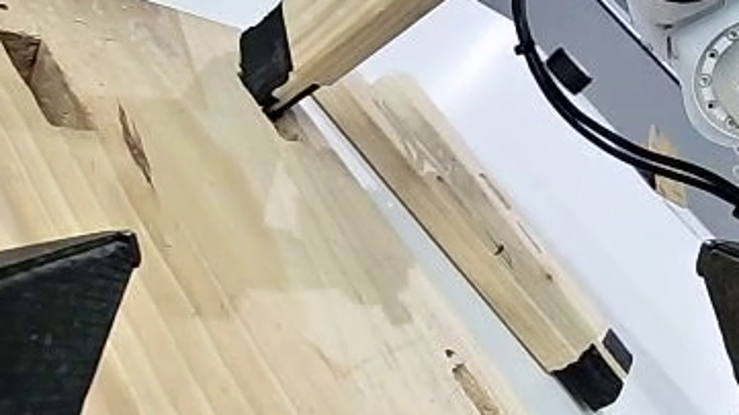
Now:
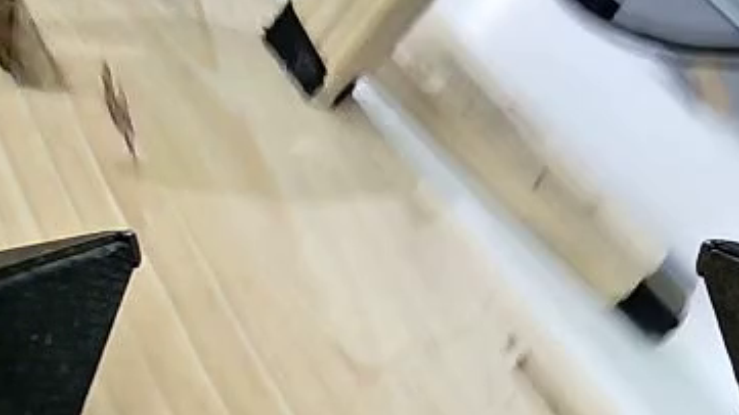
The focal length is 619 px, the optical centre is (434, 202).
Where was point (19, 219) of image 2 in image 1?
hidden
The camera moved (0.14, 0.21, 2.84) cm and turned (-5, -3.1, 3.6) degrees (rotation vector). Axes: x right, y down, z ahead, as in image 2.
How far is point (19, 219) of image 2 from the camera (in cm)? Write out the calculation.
Match in image 1: hidden, so can't triangulate
Depth by eye ≈ 10.7 cm
